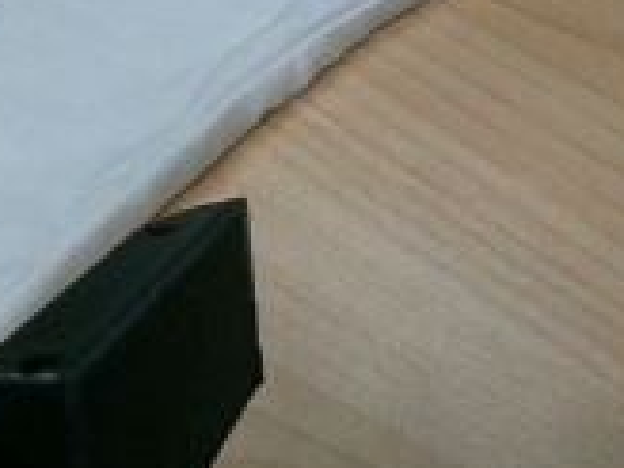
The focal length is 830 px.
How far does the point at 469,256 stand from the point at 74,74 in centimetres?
8.5

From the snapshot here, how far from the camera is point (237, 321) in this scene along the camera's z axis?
94 mm

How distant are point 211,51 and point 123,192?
0.038 meters

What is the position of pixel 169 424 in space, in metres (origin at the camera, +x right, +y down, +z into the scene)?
(-0.012, 0.017, 0.080)

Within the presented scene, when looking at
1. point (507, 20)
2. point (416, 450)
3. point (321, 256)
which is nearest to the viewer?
point (416, 450)

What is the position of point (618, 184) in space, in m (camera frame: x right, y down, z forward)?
(0.057, -0.009, 0.146)

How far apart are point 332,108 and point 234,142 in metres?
0.020

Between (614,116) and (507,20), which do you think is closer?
(614,116)

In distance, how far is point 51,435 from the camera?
68 millimetres

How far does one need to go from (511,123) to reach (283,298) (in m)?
0.057

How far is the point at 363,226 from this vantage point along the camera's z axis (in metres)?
0.147

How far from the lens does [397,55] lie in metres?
0.174

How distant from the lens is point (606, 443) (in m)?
0.117

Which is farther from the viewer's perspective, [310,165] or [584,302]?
[310,165]

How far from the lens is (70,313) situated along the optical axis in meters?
0.076

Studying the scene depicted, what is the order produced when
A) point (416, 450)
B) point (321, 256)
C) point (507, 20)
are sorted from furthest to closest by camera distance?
point (507, 20) → point (321, 256) → point (416, 450)

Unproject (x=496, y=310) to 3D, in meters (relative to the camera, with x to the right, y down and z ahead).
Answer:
(0.030, 0.013, 0.133)

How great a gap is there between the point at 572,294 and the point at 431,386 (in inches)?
1.12

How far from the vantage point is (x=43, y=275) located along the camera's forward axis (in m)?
0.140

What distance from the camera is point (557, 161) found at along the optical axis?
5.95 inches

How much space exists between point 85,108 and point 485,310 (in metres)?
0.083

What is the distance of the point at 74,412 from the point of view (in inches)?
2.64

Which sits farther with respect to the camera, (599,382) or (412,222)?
(412,222)
